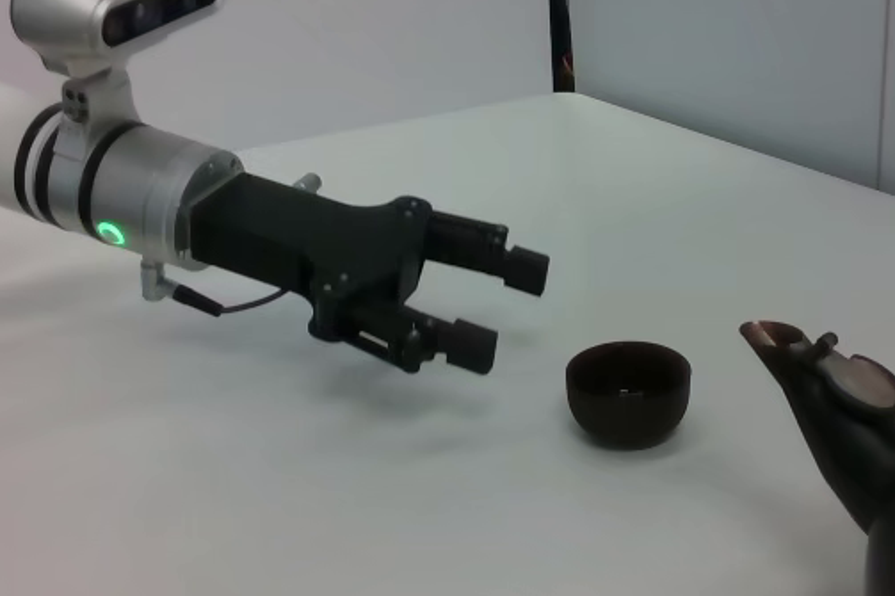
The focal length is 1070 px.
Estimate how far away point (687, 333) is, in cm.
53.8
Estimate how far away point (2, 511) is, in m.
0.424
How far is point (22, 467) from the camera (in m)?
0.453
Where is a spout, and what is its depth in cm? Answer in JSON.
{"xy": [812, 370], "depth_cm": 31.2}
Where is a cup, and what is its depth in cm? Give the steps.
Location: (632, 392)
Endpoints: (566, 395), (689, 395)
Size in the image = 689 - 566 = 123 px
Physical size: about 5.0 cm
Depth = focal length * physical size / size in the image = 1070 * 5.0 / 123 = 43.5 cm
